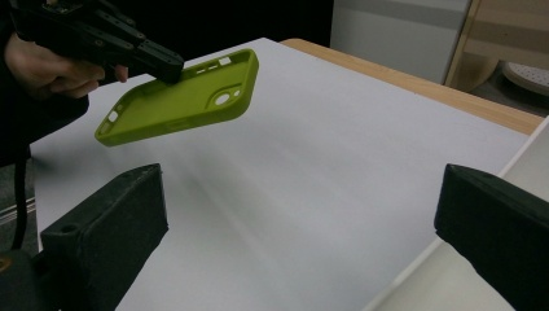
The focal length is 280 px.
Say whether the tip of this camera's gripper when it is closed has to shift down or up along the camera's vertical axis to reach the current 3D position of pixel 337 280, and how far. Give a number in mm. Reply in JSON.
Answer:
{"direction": "down", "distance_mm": 91}

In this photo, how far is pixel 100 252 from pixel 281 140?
0.310 m

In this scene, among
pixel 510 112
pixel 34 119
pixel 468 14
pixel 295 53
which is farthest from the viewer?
pixel 468 14

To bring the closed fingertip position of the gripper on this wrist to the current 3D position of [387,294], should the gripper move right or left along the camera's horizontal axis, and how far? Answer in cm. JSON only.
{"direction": "right", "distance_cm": 3.9}

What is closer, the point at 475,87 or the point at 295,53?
the point at 295,53

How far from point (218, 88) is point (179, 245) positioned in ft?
0.470

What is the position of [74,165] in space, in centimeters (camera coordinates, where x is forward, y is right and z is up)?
(35.4, -25.3, -1.3)

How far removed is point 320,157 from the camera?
0.334m

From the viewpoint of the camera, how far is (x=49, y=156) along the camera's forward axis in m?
0.372

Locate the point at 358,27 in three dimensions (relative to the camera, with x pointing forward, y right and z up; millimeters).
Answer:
(1579, 474, 717)

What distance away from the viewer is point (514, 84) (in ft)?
5.360

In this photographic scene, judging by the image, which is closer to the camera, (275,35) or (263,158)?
(263,158)

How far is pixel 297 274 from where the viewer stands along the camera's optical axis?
0.225m

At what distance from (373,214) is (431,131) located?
167 mm

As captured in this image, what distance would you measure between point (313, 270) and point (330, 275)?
1.4cm

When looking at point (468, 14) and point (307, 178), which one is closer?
point (307, 178)

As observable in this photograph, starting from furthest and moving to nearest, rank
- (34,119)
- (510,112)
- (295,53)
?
1. (295,53)
2. (510,112)
3. (34,119)

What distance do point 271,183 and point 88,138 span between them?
28.5 cm

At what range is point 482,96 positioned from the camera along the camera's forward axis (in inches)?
62.25

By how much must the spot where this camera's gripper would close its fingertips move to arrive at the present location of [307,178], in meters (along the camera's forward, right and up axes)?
(0.196, 0.028, -0.019)

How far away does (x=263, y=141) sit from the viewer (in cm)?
36.6

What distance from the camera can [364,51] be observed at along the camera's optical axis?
5.322ft

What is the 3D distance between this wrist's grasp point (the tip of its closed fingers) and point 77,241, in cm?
7.5

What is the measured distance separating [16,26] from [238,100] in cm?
19.2

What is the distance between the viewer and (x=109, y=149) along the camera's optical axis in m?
0.376

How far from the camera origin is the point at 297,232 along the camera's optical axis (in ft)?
0.837

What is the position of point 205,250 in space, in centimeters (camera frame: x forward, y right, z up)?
(24.7, -6.0, -8.4)
